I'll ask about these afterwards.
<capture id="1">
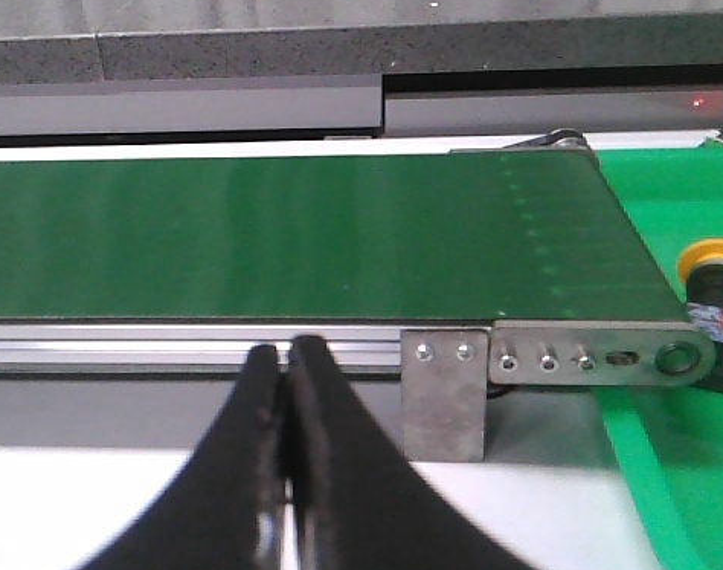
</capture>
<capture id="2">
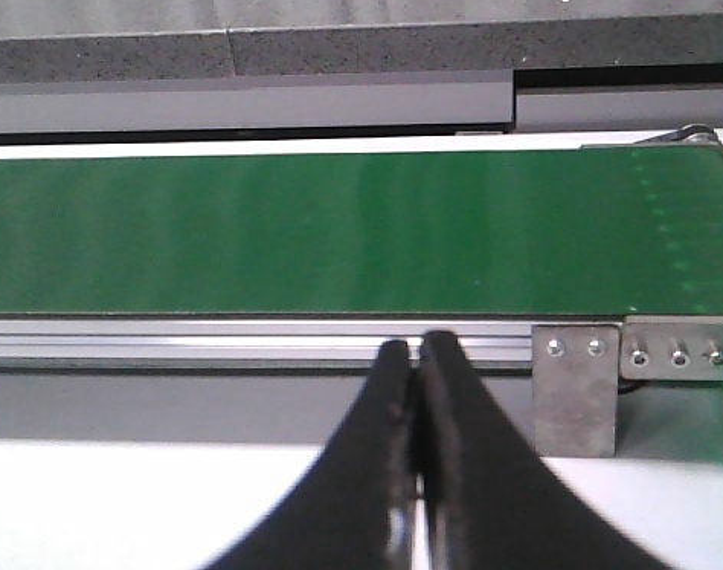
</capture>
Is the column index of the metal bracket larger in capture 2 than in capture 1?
yes
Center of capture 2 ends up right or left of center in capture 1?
left
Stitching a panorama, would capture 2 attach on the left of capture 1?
yes
